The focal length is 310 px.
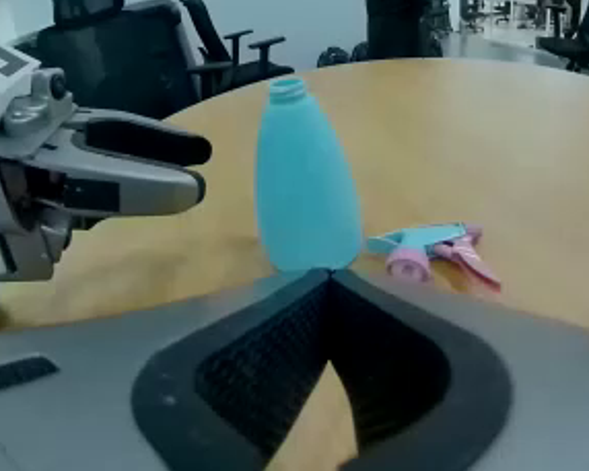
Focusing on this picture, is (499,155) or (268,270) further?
(499,155)

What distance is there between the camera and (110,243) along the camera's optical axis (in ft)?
0.951

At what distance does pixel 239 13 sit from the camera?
2148mm

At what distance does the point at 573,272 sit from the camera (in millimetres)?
184

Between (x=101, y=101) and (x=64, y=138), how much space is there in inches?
57.53

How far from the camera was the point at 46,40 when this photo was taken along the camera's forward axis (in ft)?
3.225

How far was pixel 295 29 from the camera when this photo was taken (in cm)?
235.9

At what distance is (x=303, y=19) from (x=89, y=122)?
2.829 metres

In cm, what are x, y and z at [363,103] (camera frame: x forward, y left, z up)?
(48.1, -11.7, 21.8)

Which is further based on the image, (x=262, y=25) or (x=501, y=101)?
(x=262, y=25)

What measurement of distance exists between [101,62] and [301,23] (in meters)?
1.898

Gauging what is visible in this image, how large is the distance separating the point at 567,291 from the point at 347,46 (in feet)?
10.087

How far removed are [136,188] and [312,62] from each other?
2.919 m

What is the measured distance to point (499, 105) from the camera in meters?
0.399

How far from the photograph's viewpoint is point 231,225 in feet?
0.971

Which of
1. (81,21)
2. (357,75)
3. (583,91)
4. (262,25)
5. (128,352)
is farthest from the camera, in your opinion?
(262,25)

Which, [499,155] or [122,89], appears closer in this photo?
[499,155]

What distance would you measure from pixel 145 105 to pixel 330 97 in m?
1.314

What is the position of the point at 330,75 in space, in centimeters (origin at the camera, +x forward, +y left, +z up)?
(64.7, -8.1, 36.7)

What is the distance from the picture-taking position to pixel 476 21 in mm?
3643

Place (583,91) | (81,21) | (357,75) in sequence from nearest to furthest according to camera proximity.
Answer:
(583,91) < (357,75) < (81,21)

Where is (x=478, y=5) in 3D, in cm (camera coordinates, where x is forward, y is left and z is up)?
(350.9, -303.0, 351.8)

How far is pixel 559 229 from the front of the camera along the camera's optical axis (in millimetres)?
214
